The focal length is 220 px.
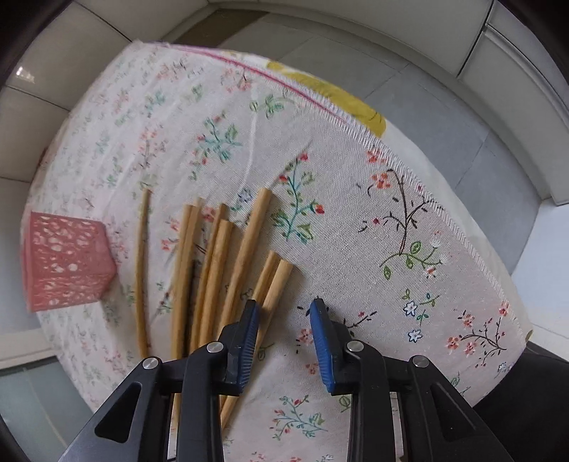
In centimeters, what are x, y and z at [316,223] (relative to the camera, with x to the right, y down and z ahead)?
(1.8, -1.5, 12.4)

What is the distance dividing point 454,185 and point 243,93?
18.62 inches

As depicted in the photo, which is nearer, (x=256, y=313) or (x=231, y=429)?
(x=256, y=313)

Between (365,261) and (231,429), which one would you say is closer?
(365,261)

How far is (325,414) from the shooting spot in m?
0.120

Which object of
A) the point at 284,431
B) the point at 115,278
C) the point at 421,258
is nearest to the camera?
the point at 421,258

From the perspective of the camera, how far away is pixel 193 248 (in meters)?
0.143

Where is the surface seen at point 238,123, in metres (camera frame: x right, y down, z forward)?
(-0.035, -0.092, 0.137)

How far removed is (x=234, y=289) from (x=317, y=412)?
0.104 meters

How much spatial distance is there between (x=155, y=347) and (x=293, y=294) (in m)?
0.139

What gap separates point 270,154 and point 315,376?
14.6 centimetres

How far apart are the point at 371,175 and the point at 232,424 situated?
21.3cm

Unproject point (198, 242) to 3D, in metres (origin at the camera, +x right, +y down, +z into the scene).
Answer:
(-0.061, -0.005, 0.143)

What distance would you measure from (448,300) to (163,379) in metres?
0.149

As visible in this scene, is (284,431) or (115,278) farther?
(115,278)

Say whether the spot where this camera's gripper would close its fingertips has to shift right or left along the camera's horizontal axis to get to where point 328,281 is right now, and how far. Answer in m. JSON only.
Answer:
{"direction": "right", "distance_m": 0.023}

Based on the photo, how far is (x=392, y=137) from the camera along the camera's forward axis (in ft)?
0.368

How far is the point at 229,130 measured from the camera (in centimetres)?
13.9

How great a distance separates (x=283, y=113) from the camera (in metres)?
0.126

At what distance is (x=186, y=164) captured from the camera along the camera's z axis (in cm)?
14.9

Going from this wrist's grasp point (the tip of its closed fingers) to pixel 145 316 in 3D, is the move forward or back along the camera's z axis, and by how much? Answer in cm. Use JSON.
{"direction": "forward", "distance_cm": 2.9}

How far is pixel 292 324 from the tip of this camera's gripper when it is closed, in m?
0.009

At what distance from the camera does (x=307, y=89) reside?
12.1 centimetres

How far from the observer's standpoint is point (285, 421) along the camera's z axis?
0.416 ft

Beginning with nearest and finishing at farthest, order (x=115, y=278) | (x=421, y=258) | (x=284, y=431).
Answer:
(x=421, y=258), (x=284, y=431), (x=115, y=278)

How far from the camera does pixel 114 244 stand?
171mm

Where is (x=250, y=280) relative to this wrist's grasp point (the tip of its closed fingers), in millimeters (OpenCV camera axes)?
(-23, -18, 5)
